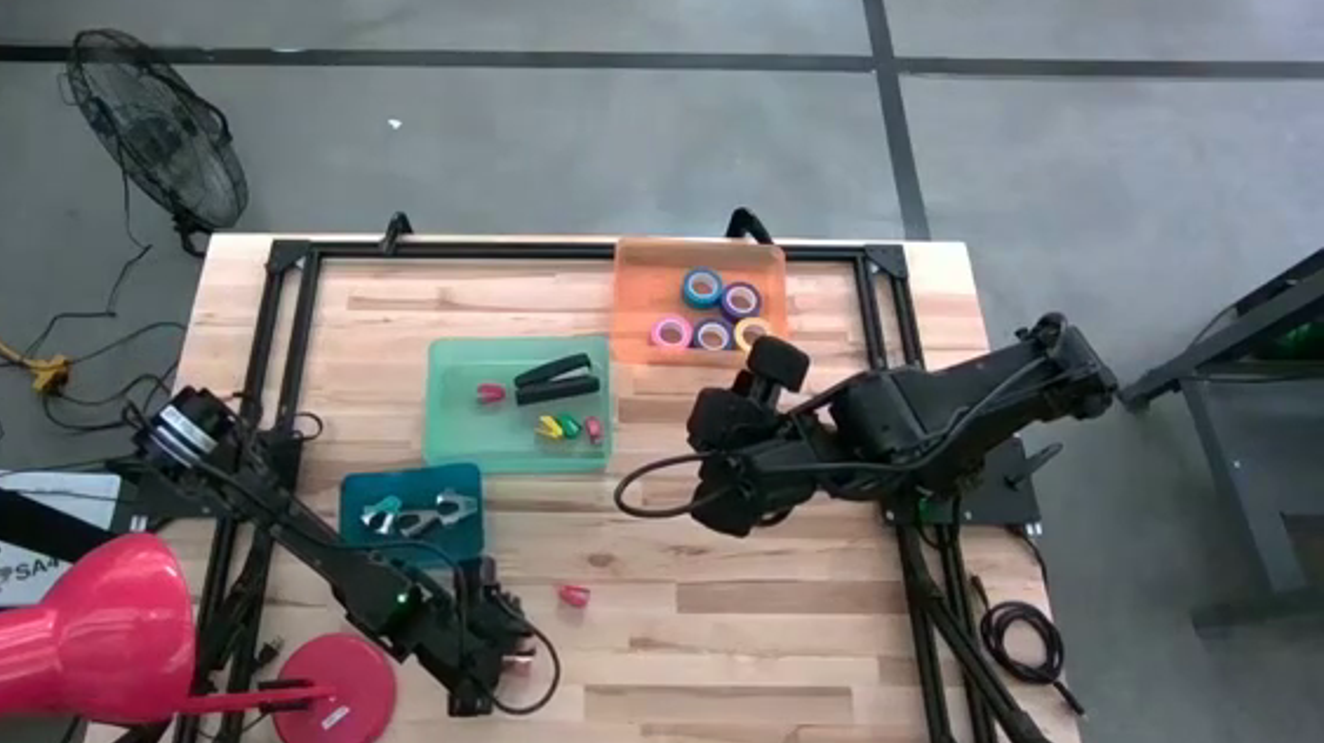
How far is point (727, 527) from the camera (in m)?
0.701
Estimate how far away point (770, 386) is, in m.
0.715
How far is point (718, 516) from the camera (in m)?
0.692
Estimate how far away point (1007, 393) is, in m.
0.580
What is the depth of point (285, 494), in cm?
66.9
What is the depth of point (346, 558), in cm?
71.6
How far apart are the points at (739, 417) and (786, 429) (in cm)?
4.1
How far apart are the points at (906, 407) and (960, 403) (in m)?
0.053
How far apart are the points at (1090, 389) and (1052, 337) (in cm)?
6.5
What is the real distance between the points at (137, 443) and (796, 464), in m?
0.558
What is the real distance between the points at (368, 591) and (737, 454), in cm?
38.9
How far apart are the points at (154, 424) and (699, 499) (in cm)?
49.5
